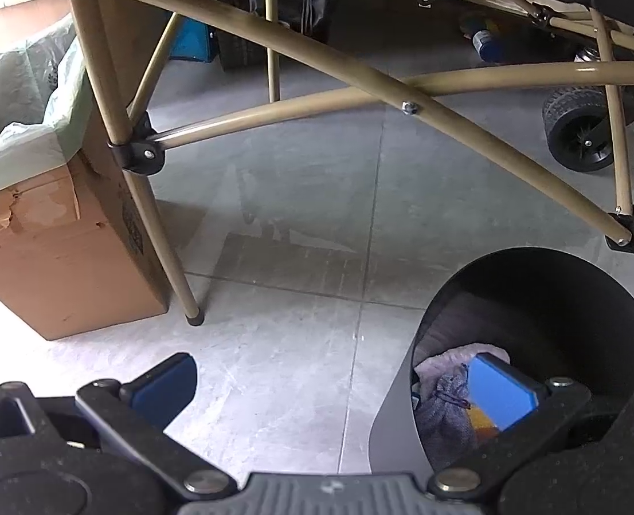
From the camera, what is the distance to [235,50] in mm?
811

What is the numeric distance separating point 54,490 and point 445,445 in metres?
0.39

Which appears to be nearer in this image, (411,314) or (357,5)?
(411,314)

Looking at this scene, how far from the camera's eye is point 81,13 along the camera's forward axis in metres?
0.20

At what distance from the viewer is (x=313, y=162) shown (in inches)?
28.46

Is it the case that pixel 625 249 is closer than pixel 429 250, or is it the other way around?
pixel 625 249

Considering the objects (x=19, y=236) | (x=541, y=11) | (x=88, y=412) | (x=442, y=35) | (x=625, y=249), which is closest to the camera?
(x=88, y=412)

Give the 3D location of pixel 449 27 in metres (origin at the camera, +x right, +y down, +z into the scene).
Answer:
(0.364, -0.644, 1.030)

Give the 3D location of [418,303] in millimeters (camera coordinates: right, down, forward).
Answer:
(139, 64, 579)

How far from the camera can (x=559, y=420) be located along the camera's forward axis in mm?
73

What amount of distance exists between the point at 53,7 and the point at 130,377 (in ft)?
2.14

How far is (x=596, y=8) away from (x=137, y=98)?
327mm

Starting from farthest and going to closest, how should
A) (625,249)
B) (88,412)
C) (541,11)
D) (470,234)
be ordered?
1. (470,234)
2. (541,11)
3. (625,249)
4. (88,412)

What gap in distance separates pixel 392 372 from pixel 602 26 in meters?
0.47

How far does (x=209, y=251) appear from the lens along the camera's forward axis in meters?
0.62

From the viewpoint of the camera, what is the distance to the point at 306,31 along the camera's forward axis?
66.5cm

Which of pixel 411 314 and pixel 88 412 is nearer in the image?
pixel 88 412

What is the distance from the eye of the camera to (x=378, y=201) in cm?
67.7

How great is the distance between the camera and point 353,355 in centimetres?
53.8

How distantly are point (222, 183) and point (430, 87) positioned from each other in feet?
1.73

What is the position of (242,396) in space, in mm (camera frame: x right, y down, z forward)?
(-93, 173, 507)

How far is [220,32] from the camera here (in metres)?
0.78

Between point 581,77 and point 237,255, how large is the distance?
1.690 ft
